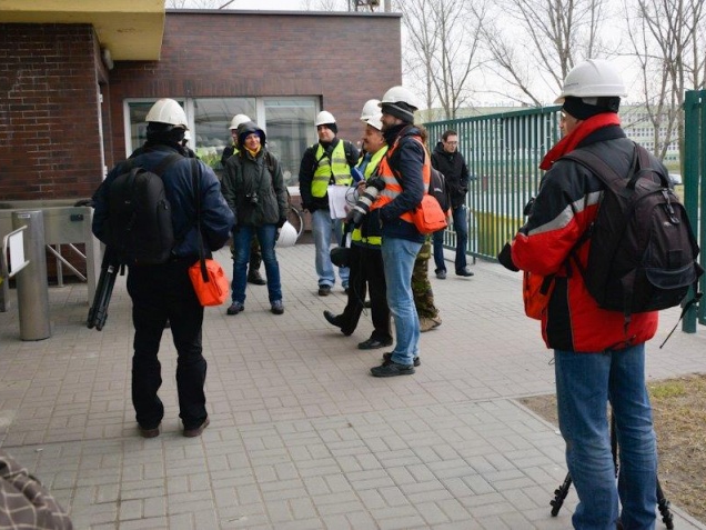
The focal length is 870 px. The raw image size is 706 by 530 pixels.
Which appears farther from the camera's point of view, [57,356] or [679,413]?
[57,356]

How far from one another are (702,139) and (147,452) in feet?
17.0

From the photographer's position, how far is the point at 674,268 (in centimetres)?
327

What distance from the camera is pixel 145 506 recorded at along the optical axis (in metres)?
4.26

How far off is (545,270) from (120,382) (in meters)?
4.07

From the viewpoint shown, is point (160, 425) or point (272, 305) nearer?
point (160, 425)

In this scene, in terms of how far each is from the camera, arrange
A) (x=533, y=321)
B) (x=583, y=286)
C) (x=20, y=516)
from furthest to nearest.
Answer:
(x=533, y=321) → (x=583, y=286) → (x=20, y=516)

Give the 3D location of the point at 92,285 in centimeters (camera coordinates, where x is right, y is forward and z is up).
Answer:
(-276, 922, -21)

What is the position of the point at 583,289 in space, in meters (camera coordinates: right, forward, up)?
(0.90, 3.41, -0.10)

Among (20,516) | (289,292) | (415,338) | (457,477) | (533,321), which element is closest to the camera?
(20,516)

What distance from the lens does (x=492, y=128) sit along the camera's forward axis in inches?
473

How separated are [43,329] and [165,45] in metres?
7.84

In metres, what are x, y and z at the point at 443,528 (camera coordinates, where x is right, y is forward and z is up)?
(0.41, 3.96, -1.20)

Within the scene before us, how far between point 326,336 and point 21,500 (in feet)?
20.2

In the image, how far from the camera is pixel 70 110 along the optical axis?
36.2 feet

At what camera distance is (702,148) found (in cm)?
730

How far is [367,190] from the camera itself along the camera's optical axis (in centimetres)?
642

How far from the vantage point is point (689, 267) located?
334 cm

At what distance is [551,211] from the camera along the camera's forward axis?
3.33 m

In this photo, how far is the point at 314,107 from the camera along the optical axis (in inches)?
616

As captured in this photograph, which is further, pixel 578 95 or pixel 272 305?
pixel 272 305

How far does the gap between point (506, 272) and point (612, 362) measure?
322 inches

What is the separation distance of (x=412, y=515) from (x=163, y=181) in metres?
2.35
